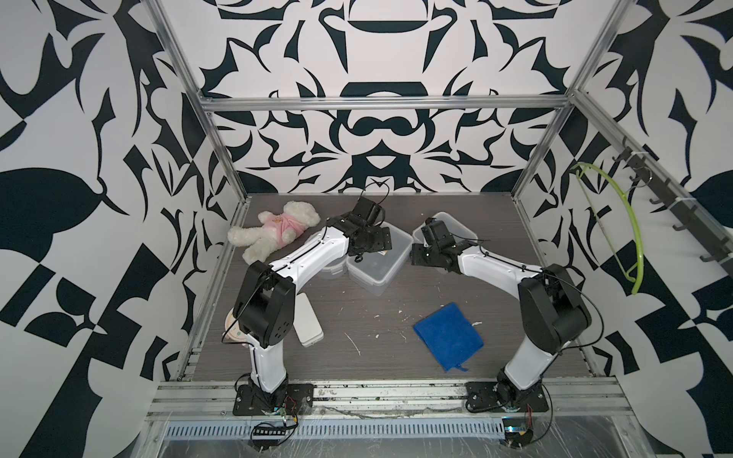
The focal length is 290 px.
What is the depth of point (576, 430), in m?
0.71
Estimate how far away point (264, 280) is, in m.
0.53
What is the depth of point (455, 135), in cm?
107.1
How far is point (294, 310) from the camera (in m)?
0.51
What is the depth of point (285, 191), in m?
1.27
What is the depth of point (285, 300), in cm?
46.9
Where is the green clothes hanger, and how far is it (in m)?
(629, 277), 0.708 m
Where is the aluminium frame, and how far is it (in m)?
(598, 396), 0.774 m
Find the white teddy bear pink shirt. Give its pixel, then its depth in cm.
(272, 231), 100.0 cm
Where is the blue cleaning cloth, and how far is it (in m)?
(450, 336), 0.851 m
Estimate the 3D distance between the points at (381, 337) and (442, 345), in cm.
17.5
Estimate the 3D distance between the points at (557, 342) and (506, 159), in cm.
84.0
